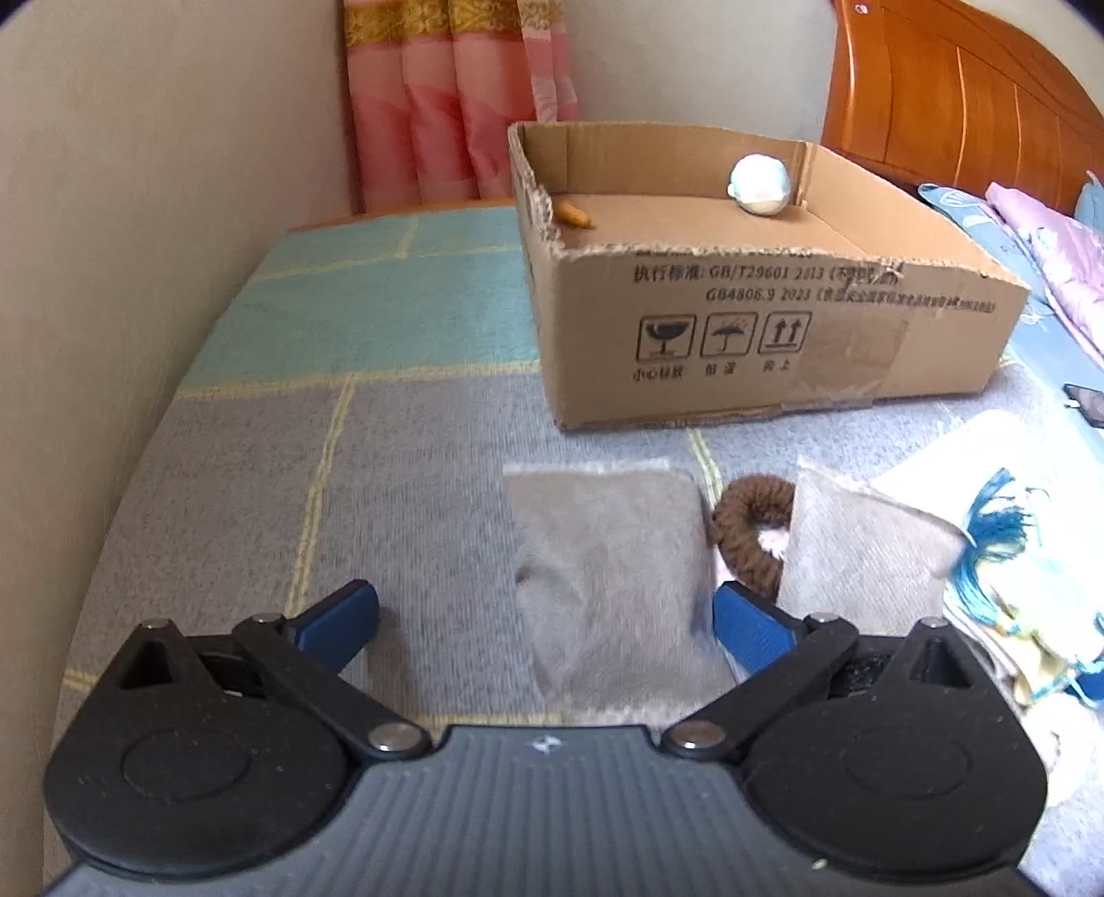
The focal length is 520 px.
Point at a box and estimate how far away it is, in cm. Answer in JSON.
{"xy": [691, 306], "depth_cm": 16.2}
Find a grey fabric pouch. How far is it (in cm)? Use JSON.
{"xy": [615, 568], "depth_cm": 14.1}
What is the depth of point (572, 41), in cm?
78.2
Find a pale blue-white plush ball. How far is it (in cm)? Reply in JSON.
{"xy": [760, 185], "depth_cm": 31.5}
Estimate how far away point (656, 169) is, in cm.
34.7
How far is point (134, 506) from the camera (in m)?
0.179
